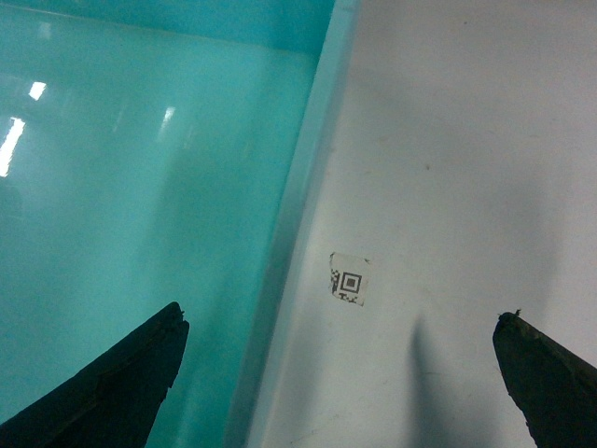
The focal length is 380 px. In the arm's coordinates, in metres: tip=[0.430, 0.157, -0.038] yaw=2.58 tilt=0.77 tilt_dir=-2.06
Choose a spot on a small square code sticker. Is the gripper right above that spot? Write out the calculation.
Small square code sticker: pixel (350, 278)
Going straight down, the gripper lands at: (338, 321)
Error right in the picture ≈ 0.005 m
Error up in the picture ≈ 0.018 m
Picture right, in the arm's axes = (cos(yaw), sin(yaw)) = (cos(2.58), sin(2.58)) = (-0.846, 0.533)
Picture up, in the arm's axes = (-sin(yaw), cos(yaw)) = (-0.533, -0.846)
Move = error right × picture right + error up × picture up = 0.005 × (-0.846, 0.533) + 0.018 × (-0.533, -0.846) = (-0.014, -0.013) m
New position = tip + move = (0.430, 0.157) + (-0.014, -0.013) = (0.416, 0.144) m
Distance to move = √((-0.014)² + (-0.013)²) = 0.019 m
Lined up (within 0.02 m)? 0.019 < 0.02, so yes
